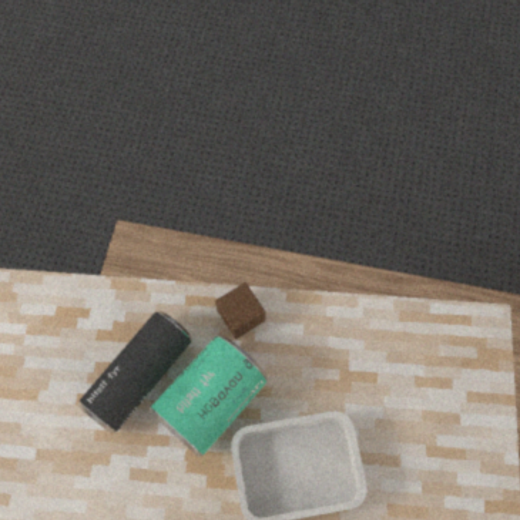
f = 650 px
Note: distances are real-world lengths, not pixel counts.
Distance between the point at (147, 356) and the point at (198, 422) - 94 mm
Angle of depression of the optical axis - 68°
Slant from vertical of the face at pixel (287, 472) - 90°
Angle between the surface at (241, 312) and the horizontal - 0°
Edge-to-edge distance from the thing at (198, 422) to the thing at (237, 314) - 14 mm
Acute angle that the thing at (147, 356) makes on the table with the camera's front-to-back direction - 39°
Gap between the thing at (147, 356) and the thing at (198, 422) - 16 mm
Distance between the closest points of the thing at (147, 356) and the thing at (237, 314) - 42 mm
